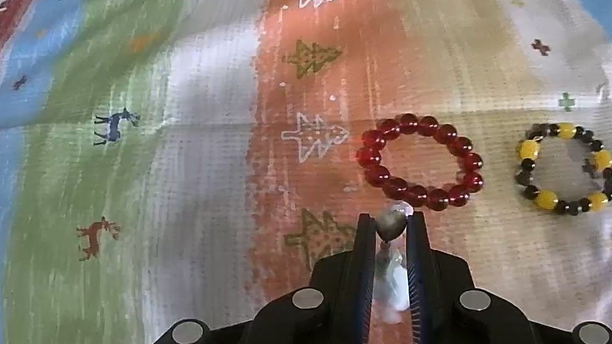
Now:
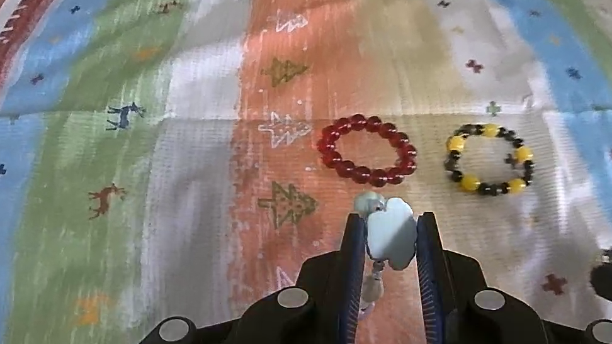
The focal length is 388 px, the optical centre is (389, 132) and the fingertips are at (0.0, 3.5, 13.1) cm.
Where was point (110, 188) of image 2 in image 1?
[100, 223]
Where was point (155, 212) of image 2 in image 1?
[156, 256]
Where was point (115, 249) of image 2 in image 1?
[112, 301]
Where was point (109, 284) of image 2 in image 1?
out of view
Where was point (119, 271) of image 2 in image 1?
[119, 328]
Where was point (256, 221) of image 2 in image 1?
[283, 265]
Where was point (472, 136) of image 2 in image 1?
[547, 139]
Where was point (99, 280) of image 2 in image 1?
[96, 338]
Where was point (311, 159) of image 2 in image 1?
[350, 176]
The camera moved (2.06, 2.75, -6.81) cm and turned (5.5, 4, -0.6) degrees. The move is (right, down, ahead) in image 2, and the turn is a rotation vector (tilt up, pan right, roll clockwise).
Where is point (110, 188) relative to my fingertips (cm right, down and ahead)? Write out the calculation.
Same point in image 1: (100, 223)
Lens distortion: too large to triangulate
Depth ≈ 23.2 cm
Right of the camera ≈ -20.8 cm
Down from the camera ≈ 4.1 cm
Offset = (right, down, depth) - fingertips = (-20.8, 4.1, 23.2) - (0.0, 3.5, 13.1) = (-20.8, 0.6, 10.1) cm
Is that point where the fingertips would close? no
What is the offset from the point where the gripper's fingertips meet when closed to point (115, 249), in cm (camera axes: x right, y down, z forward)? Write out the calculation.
Same point in image 1: (112, 301)
Lens distortion: too large to triangulate
Depth ≈ 20.7 cm
Right of the camera ≈ -18.7 cm
Down from the camera ≈ 7.9 cm
Offset = (right, down, depth) - fingertips = (-18.7, 7.9, 20.7) - (0.0, 3.5, 13.1) = (-18.7, 4.4, 7.6) cm
Is that point where the fingertips would close? no
